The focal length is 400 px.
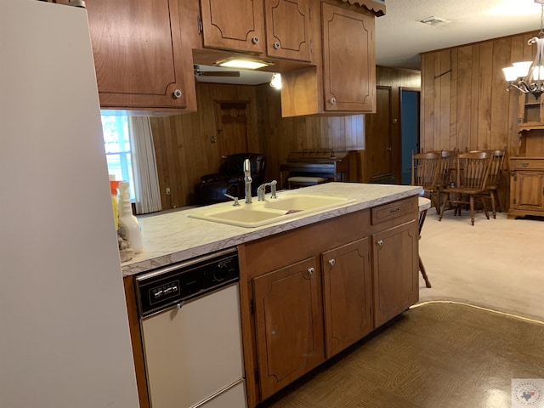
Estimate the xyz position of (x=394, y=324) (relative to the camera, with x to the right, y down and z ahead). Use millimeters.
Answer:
(798, 782, 2605)

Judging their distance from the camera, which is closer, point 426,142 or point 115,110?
point 115,110

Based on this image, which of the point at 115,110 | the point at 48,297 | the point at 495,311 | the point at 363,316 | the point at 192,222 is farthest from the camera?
the point at 495,311

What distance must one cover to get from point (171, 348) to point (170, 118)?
6.21 meters

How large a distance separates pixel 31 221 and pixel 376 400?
166 centimetres

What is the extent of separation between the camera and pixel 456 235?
4648mm

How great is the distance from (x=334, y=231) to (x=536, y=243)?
10.6 ft

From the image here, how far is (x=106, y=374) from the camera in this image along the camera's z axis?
3.68ft

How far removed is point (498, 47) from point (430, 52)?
38.0 inches

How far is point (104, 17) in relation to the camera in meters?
1.46

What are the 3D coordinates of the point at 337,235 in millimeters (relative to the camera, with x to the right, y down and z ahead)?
(340, 165, 2072)

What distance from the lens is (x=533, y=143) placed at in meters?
5.31

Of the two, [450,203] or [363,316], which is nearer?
[363,316]

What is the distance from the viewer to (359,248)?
7.19ft

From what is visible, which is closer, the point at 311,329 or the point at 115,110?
the point at 115,110

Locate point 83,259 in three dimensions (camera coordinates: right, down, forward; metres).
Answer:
(-0.49, 0.15, 1.04)

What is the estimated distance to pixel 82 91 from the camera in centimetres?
101

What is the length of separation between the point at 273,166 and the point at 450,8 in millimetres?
5086

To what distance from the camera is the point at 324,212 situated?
1955mm

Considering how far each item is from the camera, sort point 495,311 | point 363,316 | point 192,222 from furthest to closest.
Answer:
point 495,311, point 363,316, point 192,222

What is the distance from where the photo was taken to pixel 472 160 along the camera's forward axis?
18.7 ft

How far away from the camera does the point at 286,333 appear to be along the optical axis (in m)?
1.84

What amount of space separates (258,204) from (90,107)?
55.5 inches
